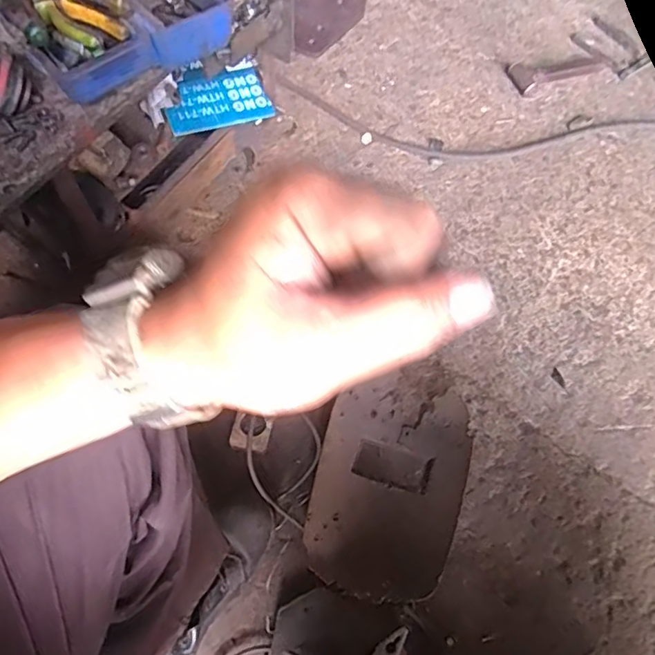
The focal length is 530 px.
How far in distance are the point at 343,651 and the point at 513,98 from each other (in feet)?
3.601

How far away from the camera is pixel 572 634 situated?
70.1 centimetres

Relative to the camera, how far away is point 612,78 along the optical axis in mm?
1206

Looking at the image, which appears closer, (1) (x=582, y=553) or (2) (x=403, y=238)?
(2) (x=403, y=238)

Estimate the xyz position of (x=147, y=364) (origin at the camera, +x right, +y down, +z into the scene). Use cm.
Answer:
(-6.7, 1.4, 19.8)

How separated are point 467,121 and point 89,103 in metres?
0.765

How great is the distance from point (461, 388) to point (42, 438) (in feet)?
2.317

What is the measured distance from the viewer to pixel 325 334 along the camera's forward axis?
164mm

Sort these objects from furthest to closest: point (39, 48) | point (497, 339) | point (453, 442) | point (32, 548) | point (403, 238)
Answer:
point (497, 339), point (453, 442), point (39, 48), point (32, 548), point (403, 238)

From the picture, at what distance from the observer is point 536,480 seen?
79.0 cm

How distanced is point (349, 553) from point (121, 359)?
24.12 inches

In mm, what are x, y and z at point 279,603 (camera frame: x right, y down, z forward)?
(-63, 361, 693)

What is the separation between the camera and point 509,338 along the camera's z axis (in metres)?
0.893

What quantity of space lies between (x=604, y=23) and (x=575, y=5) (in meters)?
0.085

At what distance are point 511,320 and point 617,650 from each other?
0.489 meters

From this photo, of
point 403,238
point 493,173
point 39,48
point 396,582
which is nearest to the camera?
point 403,238

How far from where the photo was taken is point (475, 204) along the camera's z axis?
1.015 m

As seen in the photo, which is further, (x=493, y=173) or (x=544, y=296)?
(x=493, y=173)

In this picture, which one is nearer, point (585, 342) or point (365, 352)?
point (365, 352)

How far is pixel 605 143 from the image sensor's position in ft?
3.649

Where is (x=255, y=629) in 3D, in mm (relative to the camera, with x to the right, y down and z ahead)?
(-92, 387, 680)

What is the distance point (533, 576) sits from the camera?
737 millimetres

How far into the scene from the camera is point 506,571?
740 mm
